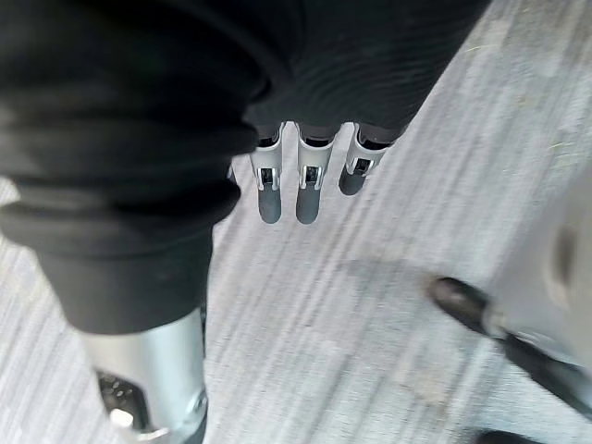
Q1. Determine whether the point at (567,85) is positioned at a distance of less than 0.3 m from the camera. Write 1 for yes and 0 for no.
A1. 0

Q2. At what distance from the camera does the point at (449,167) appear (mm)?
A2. 537 mm

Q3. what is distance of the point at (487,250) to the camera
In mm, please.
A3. 494 mm

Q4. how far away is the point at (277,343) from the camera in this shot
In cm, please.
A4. 61.2 cm

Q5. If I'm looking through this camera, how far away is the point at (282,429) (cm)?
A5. 57.7 cm

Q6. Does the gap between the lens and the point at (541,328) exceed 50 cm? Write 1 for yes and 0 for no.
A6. 0

